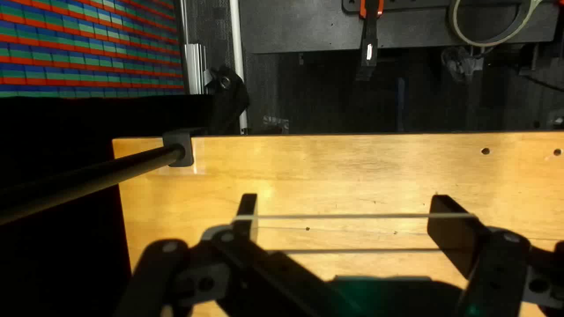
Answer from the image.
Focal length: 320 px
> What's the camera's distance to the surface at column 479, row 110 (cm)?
~110.5 centimeters
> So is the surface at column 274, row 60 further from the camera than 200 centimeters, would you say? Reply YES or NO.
NO
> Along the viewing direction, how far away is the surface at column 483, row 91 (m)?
~1.089 meters
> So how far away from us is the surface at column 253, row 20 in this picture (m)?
~0.549 meters
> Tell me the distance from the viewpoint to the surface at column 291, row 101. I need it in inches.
~48.5 inches
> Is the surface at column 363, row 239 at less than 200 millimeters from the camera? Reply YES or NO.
NO
